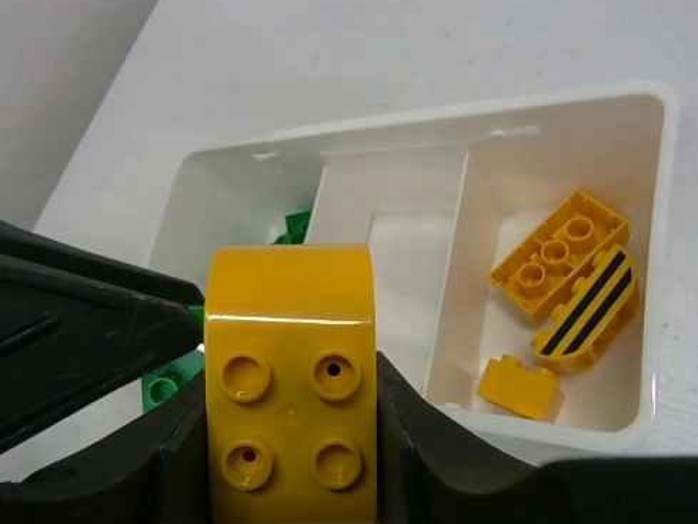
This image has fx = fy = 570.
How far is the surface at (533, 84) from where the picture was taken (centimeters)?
35.8 cm
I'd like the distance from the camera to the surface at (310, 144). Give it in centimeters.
31.6 cm
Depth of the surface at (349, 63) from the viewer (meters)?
0.453 m
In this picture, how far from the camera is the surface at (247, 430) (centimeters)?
9.6 cm
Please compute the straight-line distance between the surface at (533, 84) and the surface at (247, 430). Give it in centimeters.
32.4 cm
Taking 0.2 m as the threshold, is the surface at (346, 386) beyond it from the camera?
no
